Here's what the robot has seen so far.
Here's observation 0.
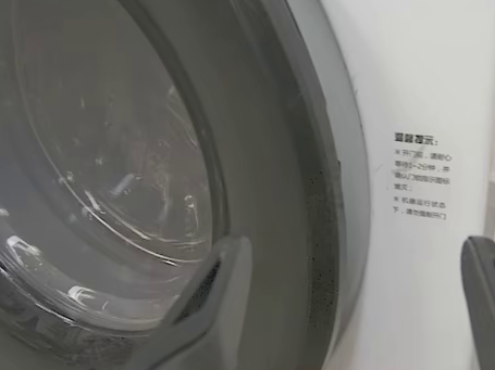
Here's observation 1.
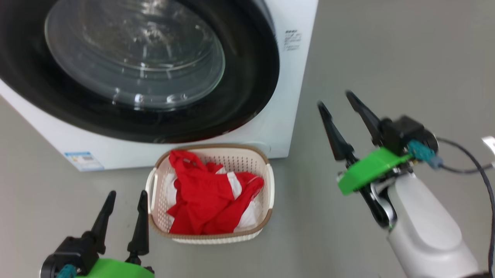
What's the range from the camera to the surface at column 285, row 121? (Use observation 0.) About 10.0 inches
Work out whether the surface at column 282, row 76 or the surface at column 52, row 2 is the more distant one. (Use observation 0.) The surface at column 52, row 2
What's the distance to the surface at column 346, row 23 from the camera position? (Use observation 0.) About 10.1 inches
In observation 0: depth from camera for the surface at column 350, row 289 About 11.7 inches
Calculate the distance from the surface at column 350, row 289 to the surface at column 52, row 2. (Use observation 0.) About 11.7 inches
